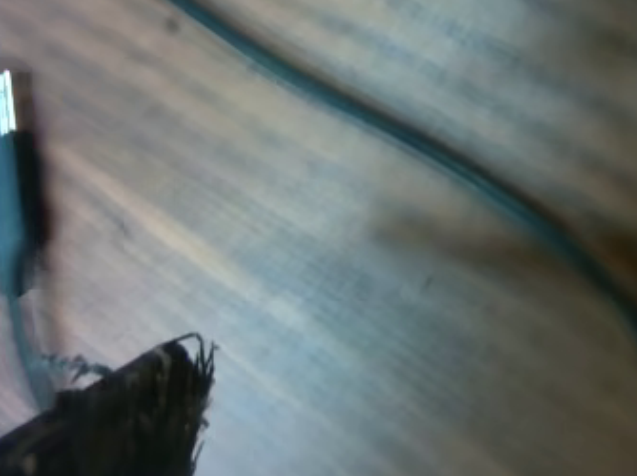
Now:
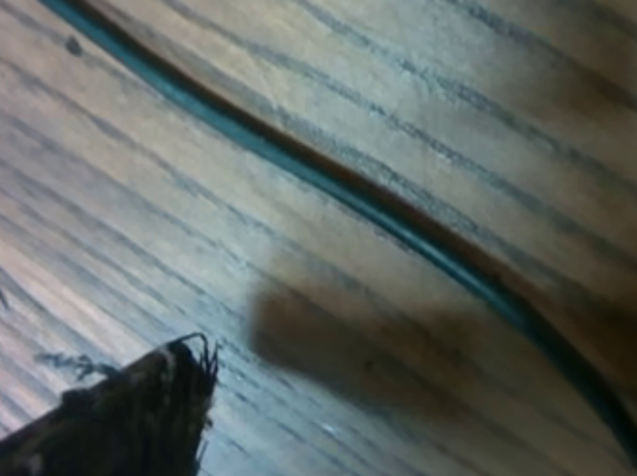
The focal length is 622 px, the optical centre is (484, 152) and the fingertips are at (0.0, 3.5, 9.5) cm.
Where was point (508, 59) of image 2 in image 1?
[537, 22]
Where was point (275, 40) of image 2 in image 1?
[342, 12]
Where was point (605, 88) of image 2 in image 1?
[620, 44]
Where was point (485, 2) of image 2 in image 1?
out of view
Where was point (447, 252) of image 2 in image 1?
[492, 185]
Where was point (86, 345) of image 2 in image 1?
[196, 271]
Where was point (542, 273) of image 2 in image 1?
[576, 200]
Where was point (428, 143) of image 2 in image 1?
[474, 93]
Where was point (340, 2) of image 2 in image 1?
out of view
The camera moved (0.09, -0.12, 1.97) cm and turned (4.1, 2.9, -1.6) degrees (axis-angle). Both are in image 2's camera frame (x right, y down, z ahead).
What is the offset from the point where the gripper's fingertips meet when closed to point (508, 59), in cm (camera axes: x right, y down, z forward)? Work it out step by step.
Same point in image 1: (537, 22)
Lens distortion: small
With the camera's turn undone = (537, 22) rotated by (-4.1, -2.9, 1.6) degrees = (508, 69)
Parallax in y = 69 - 59 = 10 px
Pixels from centre = 69 - 152 = -83 px
Depth = (focal length * move down - pixels from centre * move ahead) / parallax = (622 * (-0.12) - (-83) * 1.97) / 10 = (-74.64 - (-163.51)) / 10 = 88.87 / 10 = 8.9 cm
Right of the camera = (x - centre x) * depth / focal length = (508 - 484) * 8.9 / 622 = 0.3 cm
Down from the camera = (y - centre y) * depth / focal length = (59 - 152) * 8.9 / 622 = -1.3 cm
From the fingertips = (right, down, depth) - fingertips = (0.3, -1.3, 8.9) - (0.0, 3.5, 9.5) = (0.3, -4.8, -0.6) cm
Between the fingers? no
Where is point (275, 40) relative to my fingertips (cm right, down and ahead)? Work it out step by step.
Same point in image 1: (342, 12)
Lens distortion: small
With the camera's turn undone = (342, 12) rotated by (-4.1, -2.9, 1.6) degrees = (314, 52)
Parallax in x = 314 - 275 = 39 px
Pixels from centre = 314 - 484 = -170 px
Depth = (focal length * move right - pixels from centre * move ahead) / parallax = (622 * 0.09 - (-170) * 1.97) / 39 = (55.98 - (-334.9)) / 39 = 390.88 / 39 = 10.0 cm
Right of the camera = (x - centre x) * depth / focal length = (275 - 484) * 10.0 / 622 = -3.4 cm
Down from the camera = (y - centre y) * depth / focal length = (40 - 152) * 10.0 / 622 = -1.8 cm
From the fingertips = (right, down, depth) - fingertips = (-3.4, -1.8, 10.0) - (0.0, 3.5, 9.5) = (-3.4, -5.3, 0.5) cm
Between the fingers? no
